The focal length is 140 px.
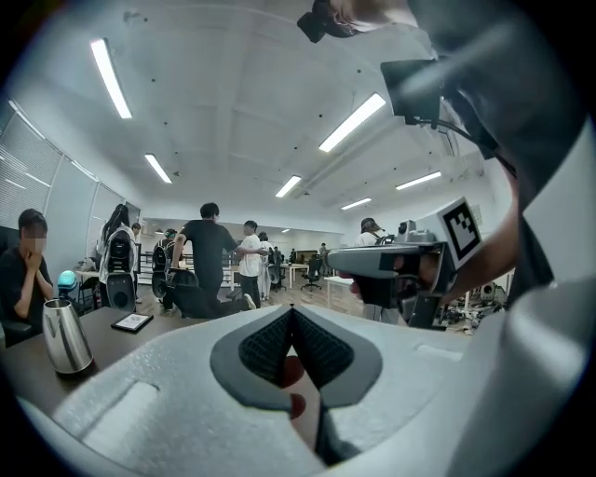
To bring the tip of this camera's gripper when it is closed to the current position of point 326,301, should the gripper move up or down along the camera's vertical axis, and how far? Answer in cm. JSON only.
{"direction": "down", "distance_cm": 159.7}

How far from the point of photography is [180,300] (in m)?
0.996

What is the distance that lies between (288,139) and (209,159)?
2.360 meters

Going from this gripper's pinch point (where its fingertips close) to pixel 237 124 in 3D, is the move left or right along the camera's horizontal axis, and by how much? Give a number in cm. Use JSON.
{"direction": "left", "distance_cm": 126.1}

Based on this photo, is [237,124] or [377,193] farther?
[377,193]

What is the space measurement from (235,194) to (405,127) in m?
5.323

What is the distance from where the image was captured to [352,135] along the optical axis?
8.525 feet

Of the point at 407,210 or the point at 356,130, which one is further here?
the point at 407,210

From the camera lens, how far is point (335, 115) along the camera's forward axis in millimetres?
2224

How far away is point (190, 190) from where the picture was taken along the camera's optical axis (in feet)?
13.615

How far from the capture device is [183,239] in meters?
1.111

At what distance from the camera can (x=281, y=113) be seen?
225.5 cm

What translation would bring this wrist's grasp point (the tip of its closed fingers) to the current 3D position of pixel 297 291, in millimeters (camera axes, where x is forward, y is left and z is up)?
(4206, -39, -1699)

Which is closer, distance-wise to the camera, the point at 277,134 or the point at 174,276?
the point at 174,276

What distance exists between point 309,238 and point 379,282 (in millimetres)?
6429

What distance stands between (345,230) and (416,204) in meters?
3.402

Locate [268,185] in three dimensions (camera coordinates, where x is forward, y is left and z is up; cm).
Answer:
(501.1, 101.3, 187.0)

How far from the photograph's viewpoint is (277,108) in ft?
7.049

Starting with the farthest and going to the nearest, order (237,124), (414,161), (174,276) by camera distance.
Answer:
(414,161) → (237,124) → (174,276)

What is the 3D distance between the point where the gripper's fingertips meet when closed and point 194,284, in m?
1.264

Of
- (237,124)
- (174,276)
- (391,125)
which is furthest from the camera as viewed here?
(237,124)

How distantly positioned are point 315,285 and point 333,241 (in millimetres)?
2882

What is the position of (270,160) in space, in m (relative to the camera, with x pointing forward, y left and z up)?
(3.704, 0.725, 2.152)

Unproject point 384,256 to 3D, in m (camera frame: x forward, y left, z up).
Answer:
(0.127, -0.088, -0.021)

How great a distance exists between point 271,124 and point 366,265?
345.3 cm

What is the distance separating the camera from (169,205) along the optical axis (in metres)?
3.832

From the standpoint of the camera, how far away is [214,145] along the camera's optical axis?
2.961 meters
